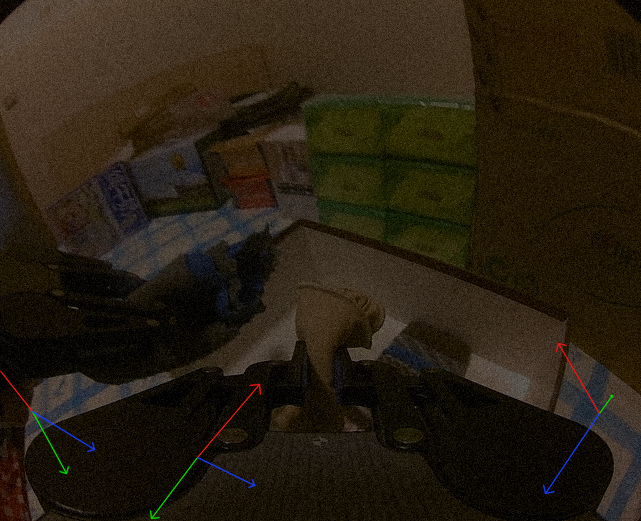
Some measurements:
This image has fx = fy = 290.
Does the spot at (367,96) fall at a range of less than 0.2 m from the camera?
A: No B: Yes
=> A
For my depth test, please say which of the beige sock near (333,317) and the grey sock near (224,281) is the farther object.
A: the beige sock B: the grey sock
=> B
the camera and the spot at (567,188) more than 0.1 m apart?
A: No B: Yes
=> B
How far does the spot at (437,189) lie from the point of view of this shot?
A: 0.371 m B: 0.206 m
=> A
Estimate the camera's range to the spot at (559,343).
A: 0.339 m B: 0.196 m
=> B
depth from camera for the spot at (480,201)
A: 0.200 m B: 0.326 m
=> B
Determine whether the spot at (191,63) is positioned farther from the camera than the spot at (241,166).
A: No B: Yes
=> B
